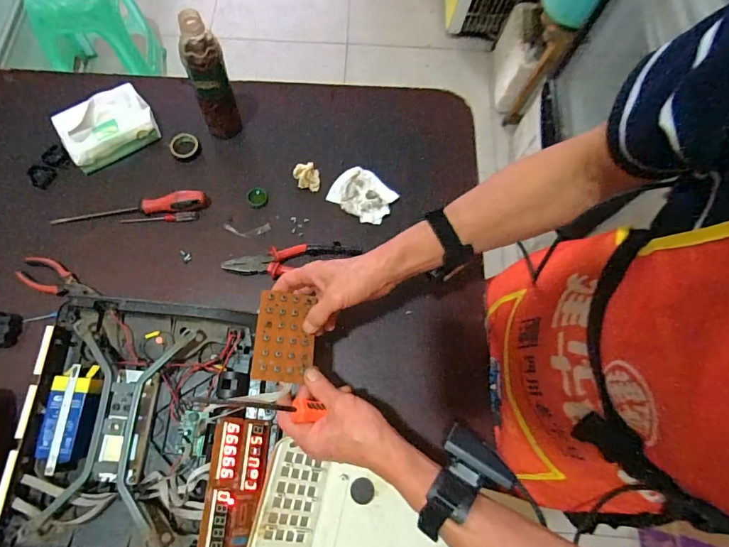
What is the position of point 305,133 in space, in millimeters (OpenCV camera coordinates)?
(-110, -253, 748)

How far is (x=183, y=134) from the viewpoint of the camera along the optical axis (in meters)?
0.688

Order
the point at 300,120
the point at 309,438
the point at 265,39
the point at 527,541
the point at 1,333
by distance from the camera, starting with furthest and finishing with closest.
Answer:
the point at 265,39
the point at 300,120
the point at 1,333
the point at 309,438
the point at 527,541

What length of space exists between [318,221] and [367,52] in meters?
1.403

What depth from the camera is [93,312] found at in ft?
1.779

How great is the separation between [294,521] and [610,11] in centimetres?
141.5

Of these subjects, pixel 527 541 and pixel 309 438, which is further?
pixel 309 438

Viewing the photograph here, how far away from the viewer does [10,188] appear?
0.635 metres

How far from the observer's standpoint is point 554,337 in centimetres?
46.0

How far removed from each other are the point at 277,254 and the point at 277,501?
336 mm

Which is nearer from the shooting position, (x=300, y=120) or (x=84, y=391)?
(x=84, y=391)

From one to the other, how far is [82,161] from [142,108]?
0.433ft

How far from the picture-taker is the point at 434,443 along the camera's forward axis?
58.0cm

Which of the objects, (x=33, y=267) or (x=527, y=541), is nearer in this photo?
(x=527, y=541)

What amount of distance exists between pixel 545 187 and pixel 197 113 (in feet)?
1.915

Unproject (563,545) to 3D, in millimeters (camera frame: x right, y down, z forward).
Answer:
(160, 224, 363)

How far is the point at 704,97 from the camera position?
0.972 ft

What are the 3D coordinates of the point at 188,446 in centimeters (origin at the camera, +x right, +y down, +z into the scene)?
(-23.1, 22.6, 52.3)

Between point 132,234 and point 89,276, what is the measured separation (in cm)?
9.2

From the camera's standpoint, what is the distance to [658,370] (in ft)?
1.092

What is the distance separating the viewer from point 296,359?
0.481 metres

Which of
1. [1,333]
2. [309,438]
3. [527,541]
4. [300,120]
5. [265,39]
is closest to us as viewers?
[527,541]

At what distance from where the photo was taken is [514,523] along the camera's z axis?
0.373 metres
